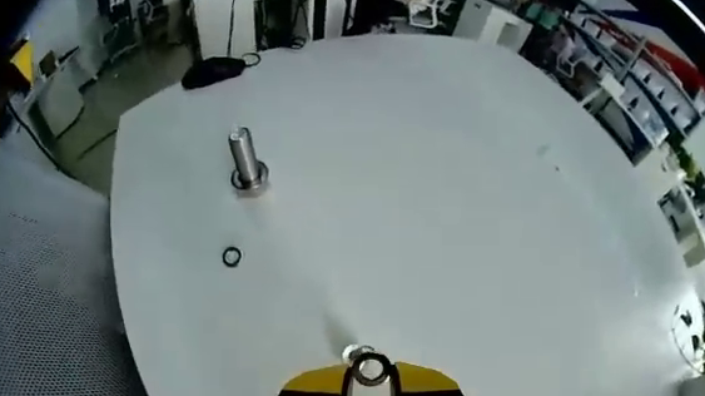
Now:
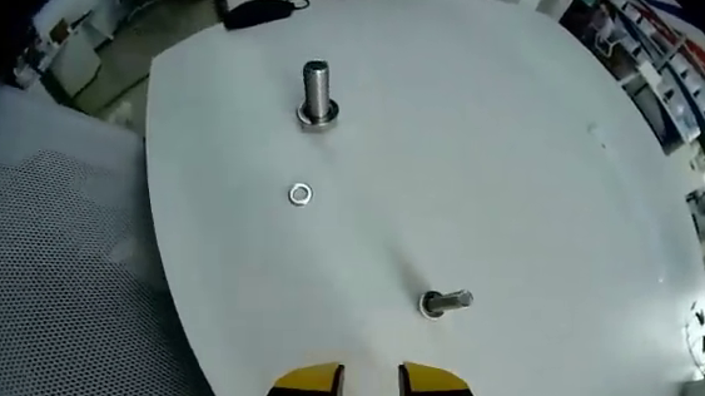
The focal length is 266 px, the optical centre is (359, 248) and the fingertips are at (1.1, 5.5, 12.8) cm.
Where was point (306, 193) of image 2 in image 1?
[238, 256]
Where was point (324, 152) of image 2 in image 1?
[256, 214]
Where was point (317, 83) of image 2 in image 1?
[242, 150]
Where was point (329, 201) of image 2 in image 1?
[260, 261]
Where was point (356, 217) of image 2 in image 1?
[282, 277]
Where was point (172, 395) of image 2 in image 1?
out of view
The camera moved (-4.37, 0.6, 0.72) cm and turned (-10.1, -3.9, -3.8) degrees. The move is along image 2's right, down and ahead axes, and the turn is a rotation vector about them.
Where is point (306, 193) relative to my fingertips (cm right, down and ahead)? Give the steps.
Same point in image 1: (238, 256)
Lens distortion: too large to triangulate
Depth: about 19.9 cm
Right of the camera: about -4.1 cm
Down from the camera: about -4.2 cm
From the fingertips = (right, down, depth) - fingertips = (-4.1, -4.2, 19.9) - (1.1, 5.5, 12.8) = (-5.2, -9.7, 7.1) cm
Between the fingers? no
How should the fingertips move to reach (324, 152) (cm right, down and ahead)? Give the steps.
Same point in image 1: (256, 214)
Lens distortion: too large to triangulate
Depth: about 21.1 cm
Right of the camera: about -2.9 cm
Down from the camera: about -8.1 cm
From the fingertips = (right, down, depth) - fingertips = (-2.9, -8.1, 21.1) - (1.1, 5.5, 12.8) = (-4.0, -13.6, 8.3) cm
Between the fingers? no
